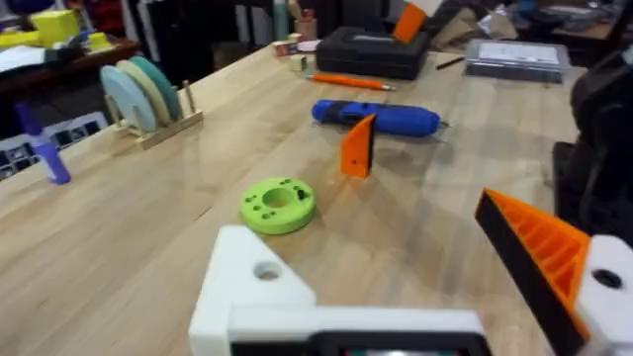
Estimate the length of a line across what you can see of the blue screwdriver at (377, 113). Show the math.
Physical size ~ 4.4 cm
Endpoints: (376, 130), (379, 103)
Apparent size = sqrt((379 - 376)**2 + (130 - 103)**2) = 27 px
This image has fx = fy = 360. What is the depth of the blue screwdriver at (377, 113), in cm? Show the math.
Depth = focal length * physical size / apparent size = 360 * 4.4 / 27 = 58.7 cm
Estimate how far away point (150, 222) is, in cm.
43.5
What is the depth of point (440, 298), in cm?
33.7
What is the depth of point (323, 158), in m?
0.535
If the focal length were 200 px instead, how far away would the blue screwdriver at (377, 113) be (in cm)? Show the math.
Depth = focal length * physical size / apparent size = 200 * 4.4 / 27 = 32.6 cm
